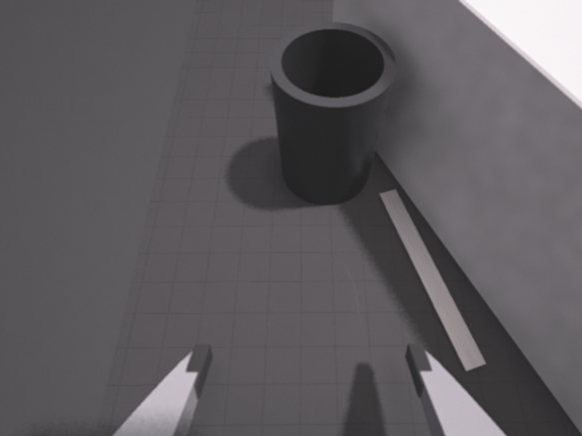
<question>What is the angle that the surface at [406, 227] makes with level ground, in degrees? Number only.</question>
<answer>0</answer>
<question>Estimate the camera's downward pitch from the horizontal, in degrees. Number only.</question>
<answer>60</answer>
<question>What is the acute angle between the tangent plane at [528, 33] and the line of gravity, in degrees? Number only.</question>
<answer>90</answer>
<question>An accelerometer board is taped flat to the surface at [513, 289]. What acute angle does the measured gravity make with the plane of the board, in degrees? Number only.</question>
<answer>0</answer>
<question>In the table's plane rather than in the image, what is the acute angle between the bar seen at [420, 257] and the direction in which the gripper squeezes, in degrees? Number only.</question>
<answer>72</answer>
